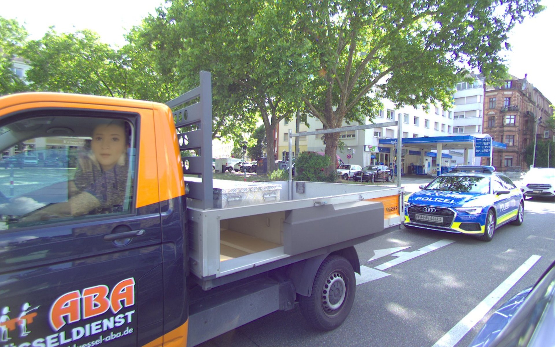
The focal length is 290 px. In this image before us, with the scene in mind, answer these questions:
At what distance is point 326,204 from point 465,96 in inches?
2583

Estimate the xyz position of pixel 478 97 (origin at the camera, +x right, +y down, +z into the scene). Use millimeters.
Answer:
(39184, -13417, 54869)

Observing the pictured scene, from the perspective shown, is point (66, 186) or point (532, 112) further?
point (532, 112)

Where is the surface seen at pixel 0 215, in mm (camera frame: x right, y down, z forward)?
(-2255, 363, 2370)

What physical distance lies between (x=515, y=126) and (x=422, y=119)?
18.9m

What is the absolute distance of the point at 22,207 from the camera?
5.70 feet

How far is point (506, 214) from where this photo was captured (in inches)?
267

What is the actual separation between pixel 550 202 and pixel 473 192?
35.9ft

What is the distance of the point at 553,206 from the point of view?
1182cm

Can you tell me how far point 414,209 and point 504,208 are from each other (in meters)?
2.08

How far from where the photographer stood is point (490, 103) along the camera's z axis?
54.4 metres

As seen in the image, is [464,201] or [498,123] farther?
[498,123]

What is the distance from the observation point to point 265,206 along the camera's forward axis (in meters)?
4.52

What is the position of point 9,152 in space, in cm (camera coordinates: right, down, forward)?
(-219, -14, 238)

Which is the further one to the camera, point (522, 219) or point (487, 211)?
point (522, 219)

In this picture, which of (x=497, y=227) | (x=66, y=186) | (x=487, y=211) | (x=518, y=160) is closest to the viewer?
(x=66, y=186)

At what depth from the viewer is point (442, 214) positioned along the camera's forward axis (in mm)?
6166

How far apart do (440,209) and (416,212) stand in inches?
19.2

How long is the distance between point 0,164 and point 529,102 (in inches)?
3069

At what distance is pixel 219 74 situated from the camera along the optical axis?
1.67 meters

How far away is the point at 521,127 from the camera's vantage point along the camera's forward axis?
5524 cm

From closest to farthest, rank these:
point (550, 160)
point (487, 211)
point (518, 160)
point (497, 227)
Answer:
point (487, 211) → point (497, 227) → point (550, 160) → point (518, 160)

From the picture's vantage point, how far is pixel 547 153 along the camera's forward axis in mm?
47788
